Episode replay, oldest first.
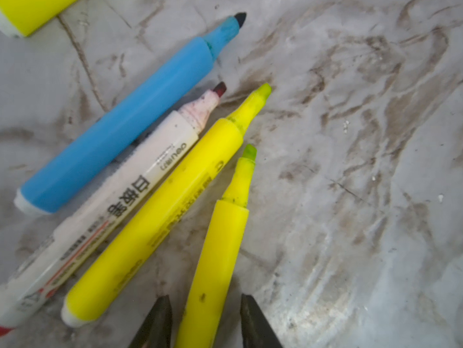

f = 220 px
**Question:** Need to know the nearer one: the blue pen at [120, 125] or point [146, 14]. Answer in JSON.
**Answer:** {"answer": "blue pen at [120, 125]"}

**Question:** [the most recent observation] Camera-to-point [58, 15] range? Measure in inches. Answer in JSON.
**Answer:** {"answer_in": 3.9}

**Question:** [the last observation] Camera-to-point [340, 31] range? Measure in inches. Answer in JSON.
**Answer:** {"answer_in": 4.9}

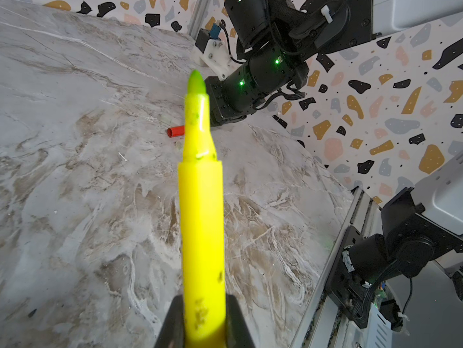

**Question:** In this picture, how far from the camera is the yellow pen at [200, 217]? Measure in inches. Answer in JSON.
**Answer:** {"answer_in": 2.4}

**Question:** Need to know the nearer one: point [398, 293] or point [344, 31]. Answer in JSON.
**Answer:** {"answer": "point [344, 31]"}

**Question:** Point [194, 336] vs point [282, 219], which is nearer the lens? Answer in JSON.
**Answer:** {"answer": "point [194, 336]"}

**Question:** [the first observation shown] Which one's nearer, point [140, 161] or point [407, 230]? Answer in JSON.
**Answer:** {"answer": "point [140, 161]"}

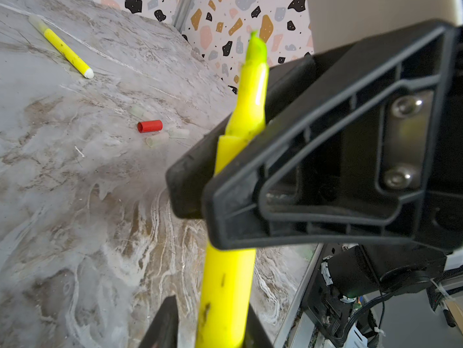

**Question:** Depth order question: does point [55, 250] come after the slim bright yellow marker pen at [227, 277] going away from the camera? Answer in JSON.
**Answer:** {"answer": true}

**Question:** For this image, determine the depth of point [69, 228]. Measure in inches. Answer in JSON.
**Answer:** {"answer_in": 7.7}

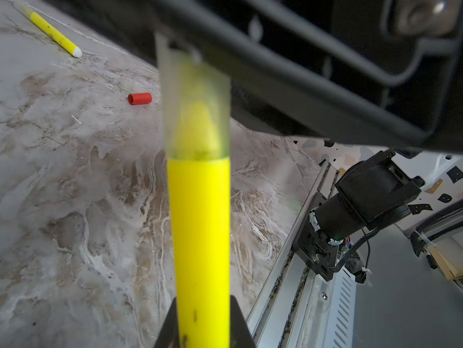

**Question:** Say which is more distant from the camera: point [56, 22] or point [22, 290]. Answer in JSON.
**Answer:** {"answer": "point [56, 22]"}

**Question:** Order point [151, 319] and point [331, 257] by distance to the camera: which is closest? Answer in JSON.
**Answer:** {"answer": "point [151, 319]"}

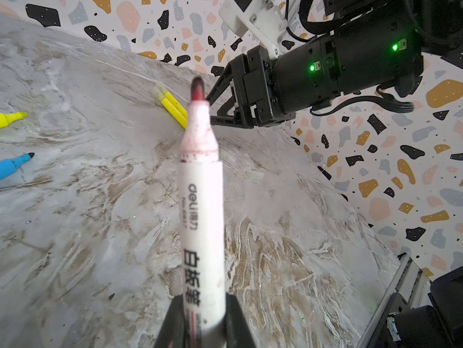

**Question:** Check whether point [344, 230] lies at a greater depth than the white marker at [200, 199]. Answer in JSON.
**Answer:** {"answer": true}

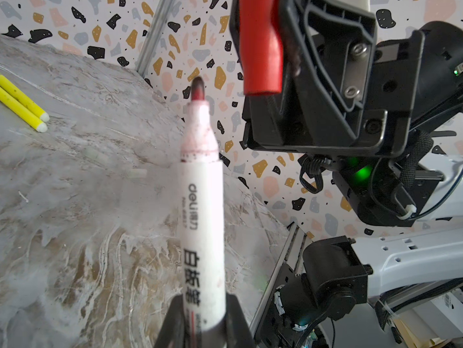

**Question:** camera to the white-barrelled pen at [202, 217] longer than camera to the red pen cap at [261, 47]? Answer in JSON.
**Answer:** {"answer": false}

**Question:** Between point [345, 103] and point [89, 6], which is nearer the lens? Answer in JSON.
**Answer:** {"answer": "point [345, 103]"}

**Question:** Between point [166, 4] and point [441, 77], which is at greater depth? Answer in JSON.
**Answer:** {"answer": "point [166, 4]"}

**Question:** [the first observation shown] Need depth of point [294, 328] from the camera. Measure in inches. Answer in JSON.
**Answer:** {"answer_in": 4.0}

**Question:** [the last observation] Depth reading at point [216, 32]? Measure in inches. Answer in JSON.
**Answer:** {"answer_in": 27.0}

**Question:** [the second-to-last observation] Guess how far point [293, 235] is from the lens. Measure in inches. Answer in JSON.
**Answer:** {"answer_in": 16.3}

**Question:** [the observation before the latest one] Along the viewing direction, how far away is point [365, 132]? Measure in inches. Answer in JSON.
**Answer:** {"answer_in": 26.9}

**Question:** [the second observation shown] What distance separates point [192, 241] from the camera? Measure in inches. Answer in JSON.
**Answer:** {"answer_in": 2.4}

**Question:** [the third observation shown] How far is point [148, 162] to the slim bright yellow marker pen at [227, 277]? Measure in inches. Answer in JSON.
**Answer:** {"answer_in": 10.7}

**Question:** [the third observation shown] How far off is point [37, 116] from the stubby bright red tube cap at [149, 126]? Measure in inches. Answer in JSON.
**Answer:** {"answer_in": 5.5}

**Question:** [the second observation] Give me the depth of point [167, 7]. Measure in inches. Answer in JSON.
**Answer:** {"answer_in": 27.1}

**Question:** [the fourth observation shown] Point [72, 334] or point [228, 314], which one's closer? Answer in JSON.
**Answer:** {"answer": "point [228, 314]"}

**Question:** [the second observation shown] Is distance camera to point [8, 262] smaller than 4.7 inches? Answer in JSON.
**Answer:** {"answer": false}

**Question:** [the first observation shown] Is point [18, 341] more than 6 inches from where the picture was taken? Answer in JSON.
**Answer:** {"answer": false}

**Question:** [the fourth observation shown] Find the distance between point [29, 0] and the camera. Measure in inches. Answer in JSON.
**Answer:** {"answer_in": 15.1}

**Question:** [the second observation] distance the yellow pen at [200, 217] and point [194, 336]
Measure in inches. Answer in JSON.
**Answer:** {"answer_in": 1.3}

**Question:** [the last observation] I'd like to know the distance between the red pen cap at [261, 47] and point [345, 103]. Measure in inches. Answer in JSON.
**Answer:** {"answer_in": 2.5}

